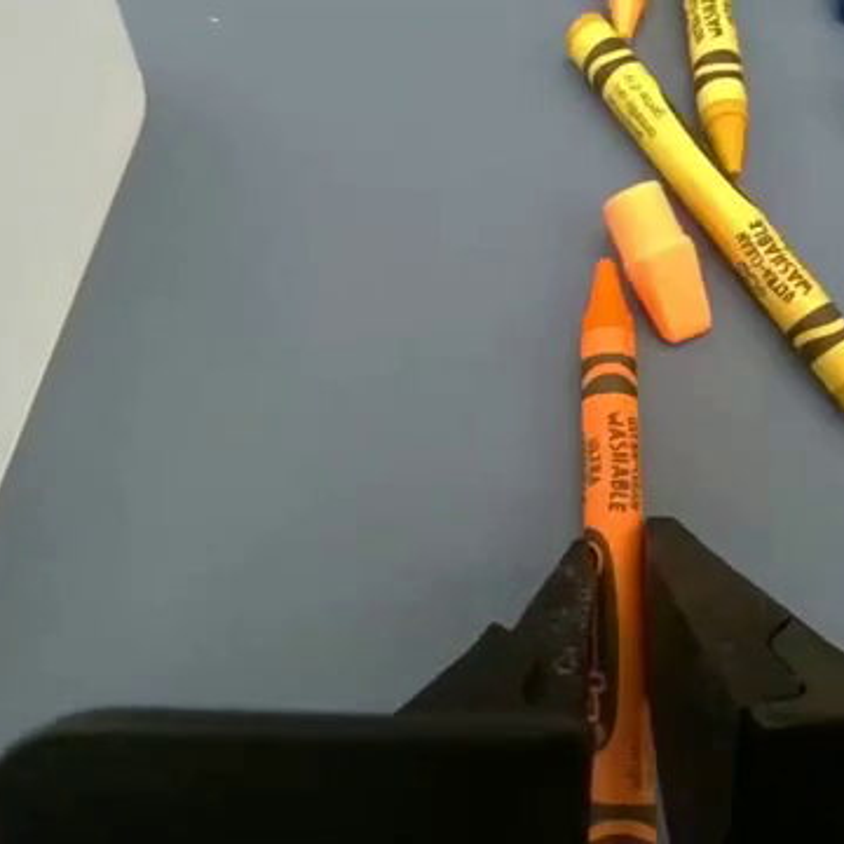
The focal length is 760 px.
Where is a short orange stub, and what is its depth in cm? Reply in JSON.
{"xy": [659, 259], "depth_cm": 10.9}
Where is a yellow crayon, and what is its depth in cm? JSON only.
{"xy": [742, 233], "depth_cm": 11.2}
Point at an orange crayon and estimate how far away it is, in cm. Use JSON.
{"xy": [610, 446], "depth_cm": 10.2}
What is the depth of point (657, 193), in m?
0.11
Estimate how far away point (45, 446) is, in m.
0.10
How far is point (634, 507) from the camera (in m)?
0.10
